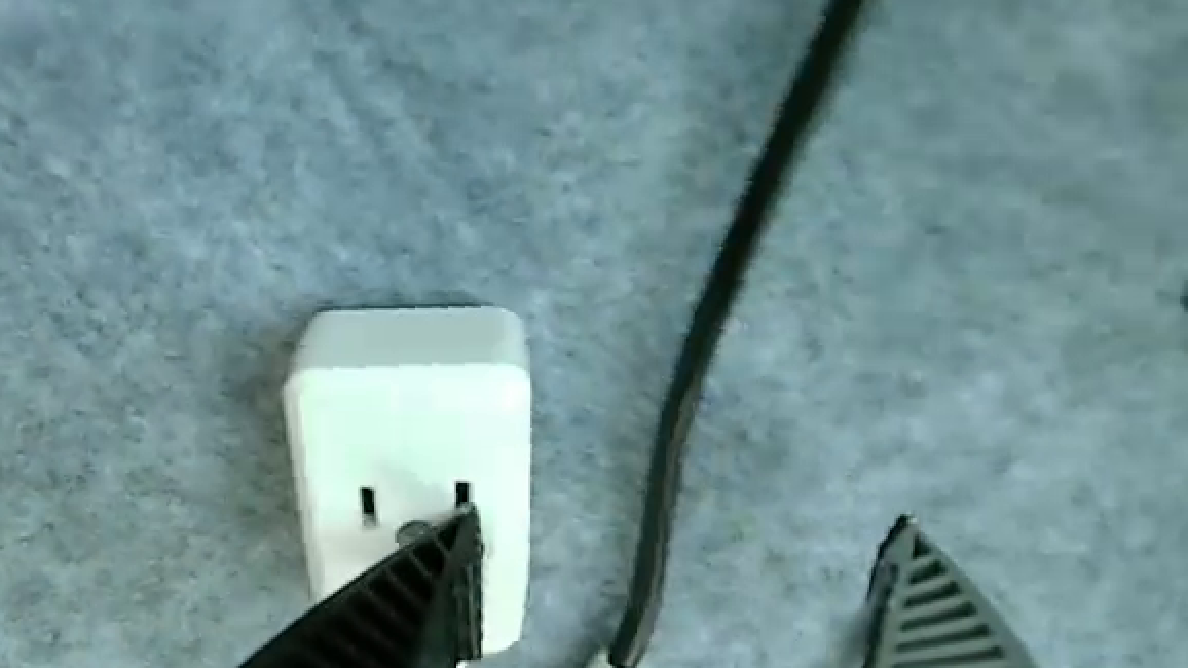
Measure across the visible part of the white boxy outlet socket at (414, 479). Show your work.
Actual size ~ 3.2 cm
Edge pixels: (294, 479), (529, 479)
Apparent size = 529 - 294 = 235 px
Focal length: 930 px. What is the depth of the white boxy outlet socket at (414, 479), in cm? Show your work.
Depth = focal length * actual size / apparent size = 930 * 3.2 / 235 = 12.7 cm
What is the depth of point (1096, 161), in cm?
11.0
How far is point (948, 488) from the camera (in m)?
0.134
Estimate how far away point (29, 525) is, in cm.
15.0
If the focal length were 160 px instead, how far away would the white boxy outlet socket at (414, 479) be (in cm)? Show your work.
Depth = focal length * actual size / apparent size = 160 * 3.2 / 235 = 2.2 cm
